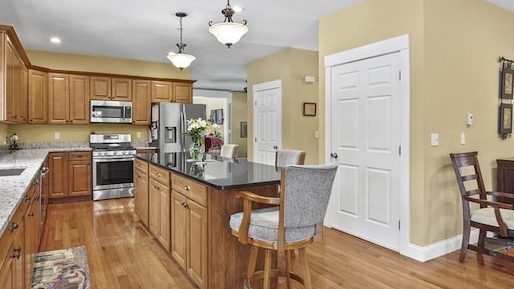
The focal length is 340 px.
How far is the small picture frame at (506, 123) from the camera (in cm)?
381.5
